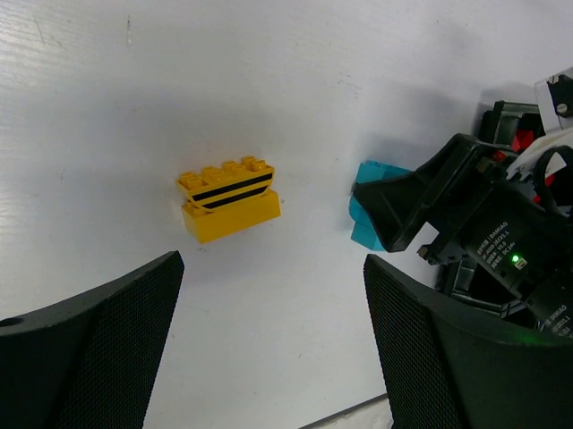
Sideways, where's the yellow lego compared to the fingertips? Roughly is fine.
left: 0.03 meters
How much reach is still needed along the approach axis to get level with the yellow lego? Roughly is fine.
0.08 meters
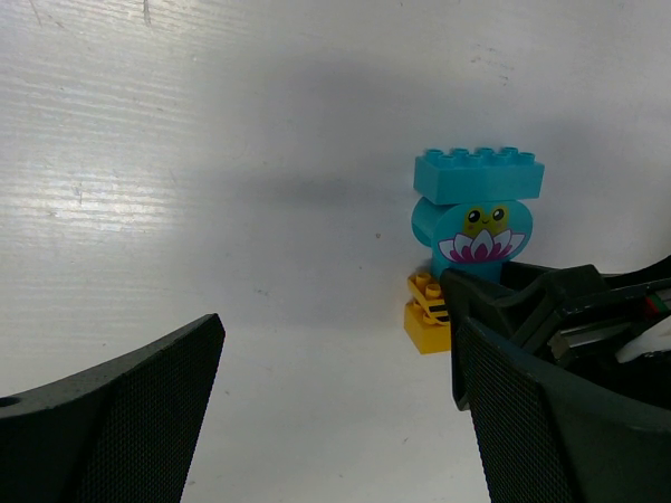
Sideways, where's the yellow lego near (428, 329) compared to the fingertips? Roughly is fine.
right: 0.05 meters
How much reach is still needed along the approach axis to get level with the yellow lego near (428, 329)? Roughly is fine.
0.06 meters
